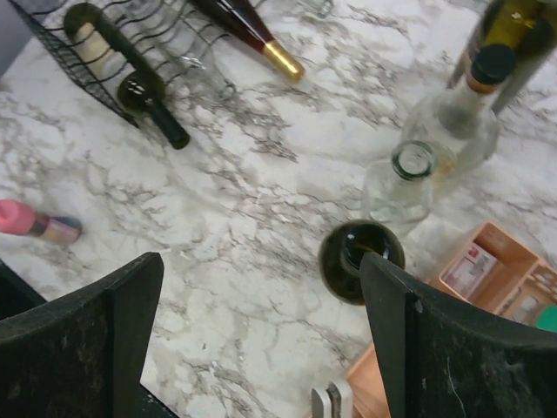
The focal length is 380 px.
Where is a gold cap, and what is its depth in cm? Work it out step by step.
Location: (275, 52)
Endpoints: (265, 44), (301, 78)
Size in pixels = sqrt((301 - 265)**2 + (78 - 44)**2) = 50 px
Physical size ~ 7.1 cm
Depth = focal length * physical size / size in pixels = 380 * 7.1 / 50 = 54.0 cm
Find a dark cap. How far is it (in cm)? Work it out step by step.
Location: (493, 65)
Endpoints: (472, 64), (515, 64)
Size in pixels = 515 - 472 = 43 px
Physical size ~ 2.8 cm
Depth = focal length * physical size / size in pixels = 380 * 2.8 / 43 = 24.7 cm
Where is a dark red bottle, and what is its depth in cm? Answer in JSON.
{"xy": [250, 30], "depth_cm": 54.1}
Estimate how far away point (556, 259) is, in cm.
45.8
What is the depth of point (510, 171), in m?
0.49
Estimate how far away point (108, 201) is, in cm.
58.4
